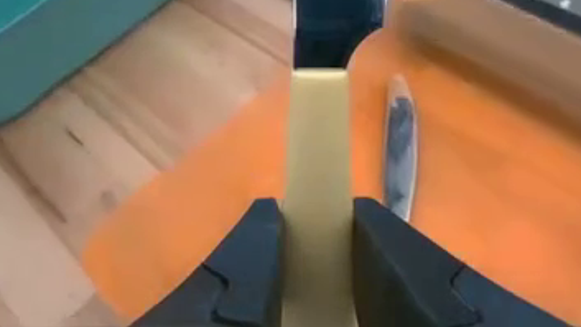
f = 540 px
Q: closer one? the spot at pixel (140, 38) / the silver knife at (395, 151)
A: silver knife at (395, 151)
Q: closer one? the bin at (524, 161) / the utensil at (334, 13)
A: utensil
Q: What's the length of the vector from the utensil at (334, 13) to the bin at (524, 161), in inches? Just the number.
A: 10
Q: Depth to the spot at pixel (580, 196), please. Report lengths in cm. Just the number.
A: 30
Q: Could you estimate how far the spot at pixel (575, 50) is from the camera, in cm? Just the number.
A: 28
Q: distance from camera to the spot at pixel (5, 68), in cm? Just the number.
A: 33
